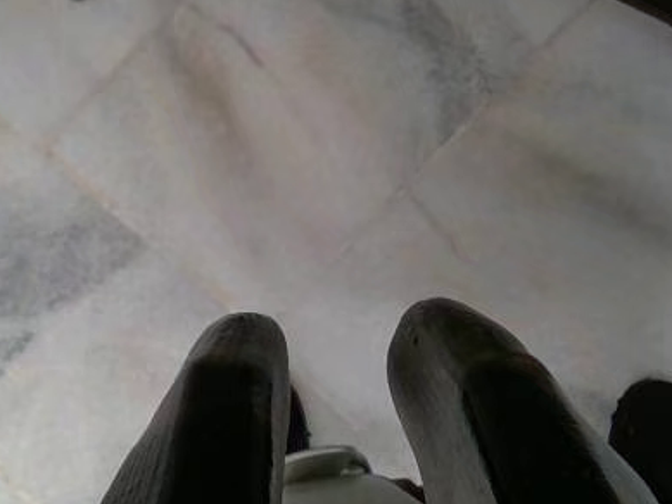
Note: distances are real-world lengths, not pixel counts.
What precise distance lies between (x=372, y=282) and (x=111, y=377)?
0.250 meters

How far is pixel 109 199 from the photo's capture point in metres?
0.636

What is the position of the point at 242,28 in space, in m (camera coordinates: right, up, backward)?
(-0.087, 0.206, -0.659)

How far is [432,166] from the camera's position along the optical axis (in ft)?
2.151

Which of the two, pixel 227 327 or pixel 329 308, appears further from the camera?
pixel 329 308

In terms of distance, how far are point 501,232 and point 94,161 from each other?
37.7 cm

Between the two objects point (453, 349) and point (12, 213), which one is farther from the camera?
point (12, 213)

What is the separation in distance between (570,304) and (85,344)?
1.439 ft

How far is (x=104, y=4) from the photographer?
653mm

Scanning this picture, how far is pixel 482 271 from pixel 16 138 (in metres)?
0.443

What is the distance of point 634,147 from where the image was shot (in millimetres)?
665

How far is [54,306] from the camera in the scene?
0.623 meters

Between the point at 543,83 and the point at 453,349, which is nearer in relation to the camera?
the point at 453,349

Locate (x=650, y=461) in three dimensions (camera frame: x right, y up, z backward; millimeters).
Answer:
(266, -179, -606)

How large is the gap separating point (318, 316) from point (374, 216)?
10.4 centimetres

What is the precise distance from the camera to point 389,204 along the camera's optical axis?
0.650 metres

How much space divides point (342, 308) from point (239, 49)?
258 millimetres

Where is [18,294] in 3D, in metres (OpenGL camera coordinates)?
(-0.289, -0.039, -0.622)

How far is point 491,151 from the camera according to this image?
66.0cm

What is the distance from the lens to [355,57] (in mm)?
663

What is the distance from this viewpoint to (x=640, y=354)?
643mm
